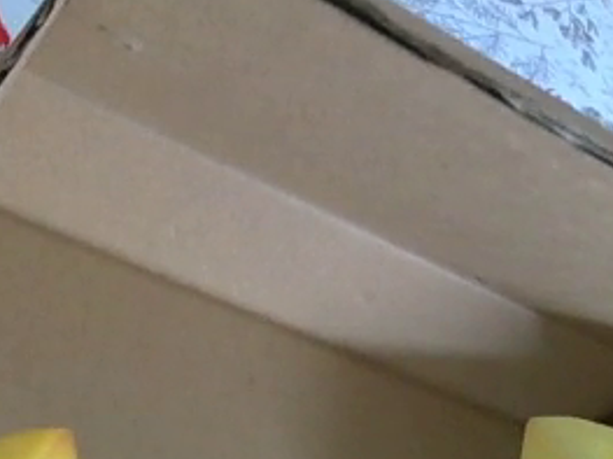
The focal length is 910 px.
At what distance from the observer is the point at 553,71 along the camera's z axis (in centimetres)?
53.7

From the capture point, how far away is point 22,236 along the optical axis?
275mm

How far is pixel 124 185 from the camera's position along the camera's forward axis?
10.24 inches

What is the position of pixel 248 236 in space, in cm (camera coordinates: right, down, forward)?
(-1.8, 0.2, 27.9)

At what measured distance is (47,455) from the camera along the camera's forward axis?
8.6cm

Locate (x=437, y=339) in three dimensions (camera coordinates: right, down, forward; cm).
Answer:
(4.5, 3.7, 32.3)

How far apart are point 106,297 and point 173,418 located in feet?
0.14

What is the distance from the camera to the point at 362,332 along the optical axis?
1.051ft

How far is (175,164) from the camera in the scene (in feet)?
0.82

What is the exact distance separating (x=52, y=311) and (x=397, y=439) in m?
0.13

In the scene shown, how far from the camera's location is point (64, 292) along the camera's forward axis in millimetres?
275

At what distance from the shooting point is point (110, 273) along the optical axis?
288mm

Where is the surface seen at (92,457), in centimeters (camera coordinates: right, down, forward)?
(-5.9, 6.3, 25.7)

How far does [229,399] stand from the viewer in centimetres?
29.3
